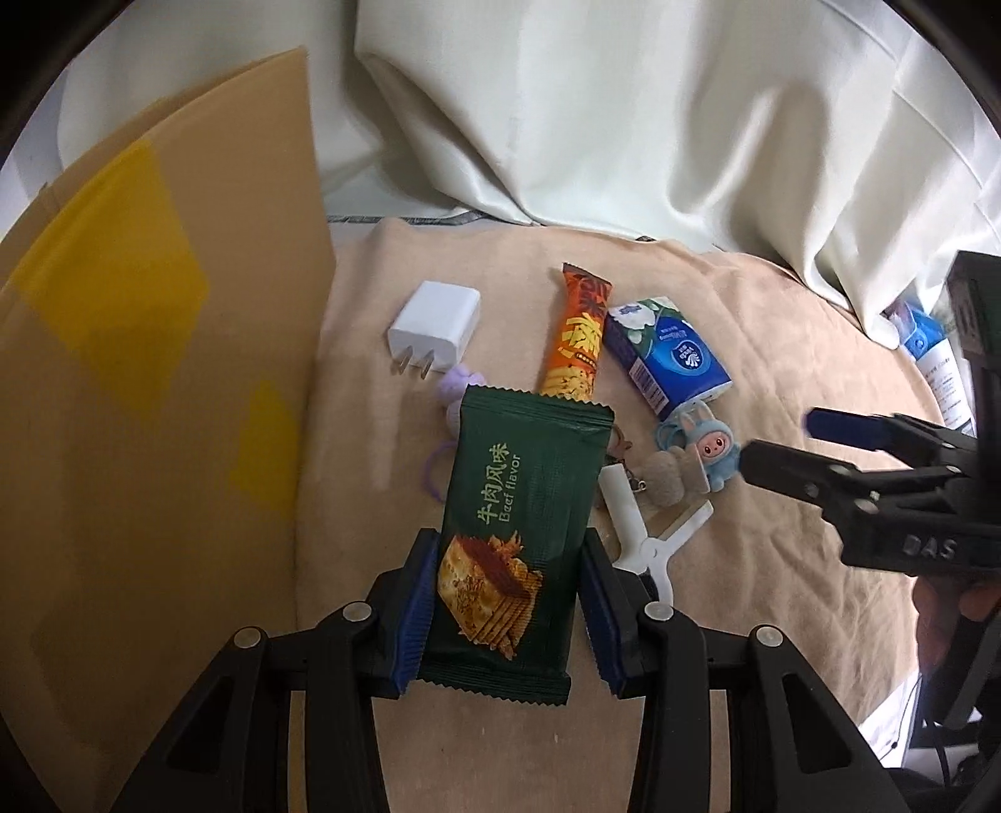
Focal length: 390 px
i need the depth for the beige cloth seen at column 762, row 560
169 millimeters
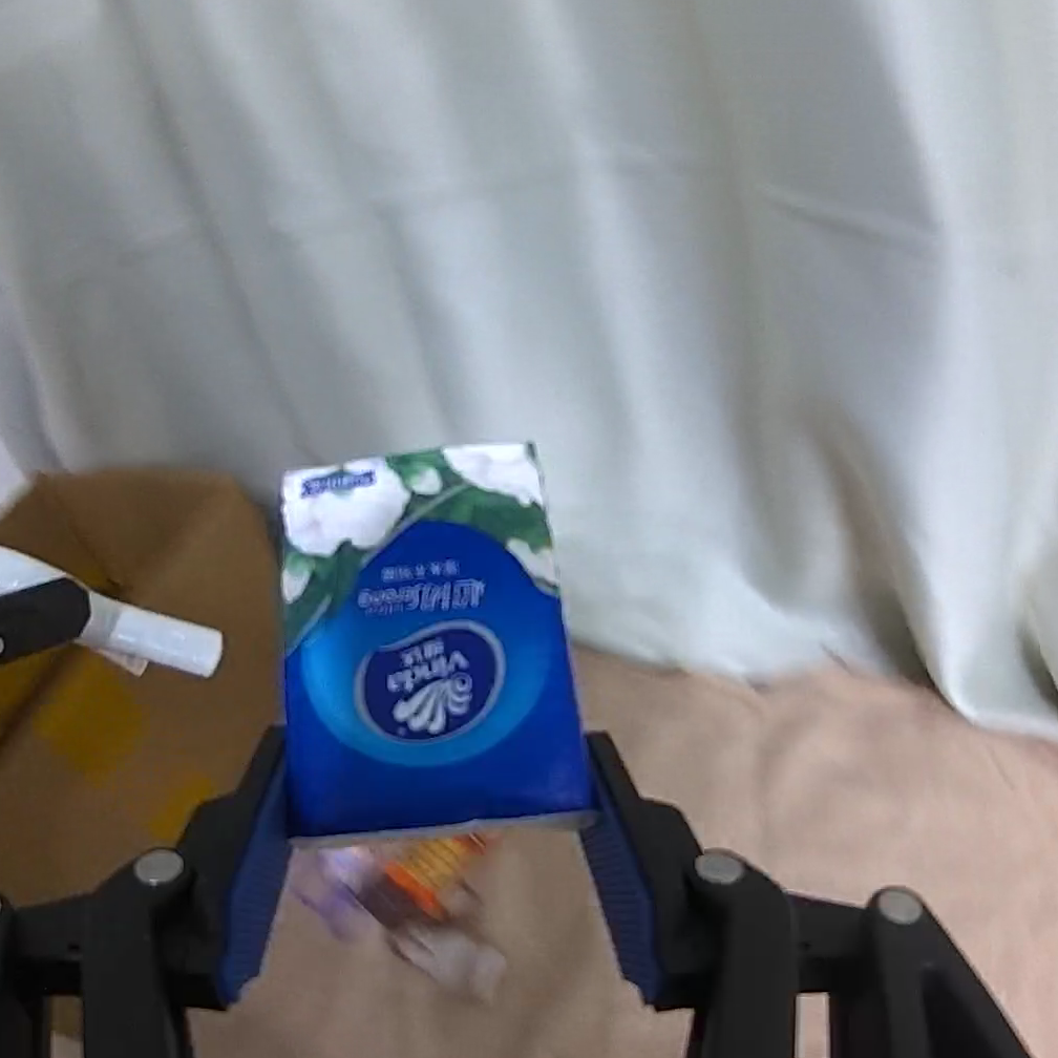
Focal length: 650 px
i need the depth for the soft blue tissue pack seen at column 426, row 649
112 millimeters
